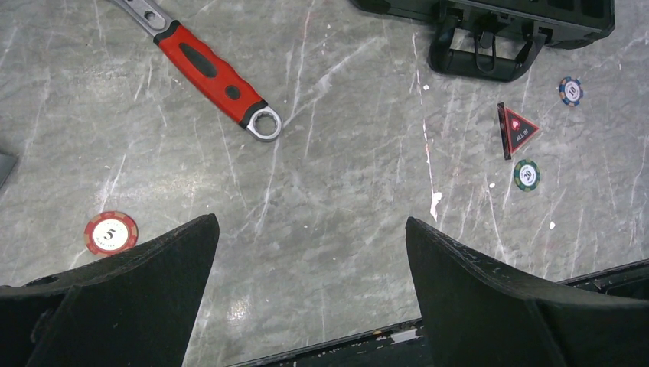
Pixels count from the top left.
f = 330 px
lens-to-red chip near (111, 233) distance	28 cm
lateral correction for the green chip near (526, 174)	right: 26 cm
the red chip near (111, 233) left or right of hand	left
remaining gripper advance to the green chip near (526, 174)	19 cm
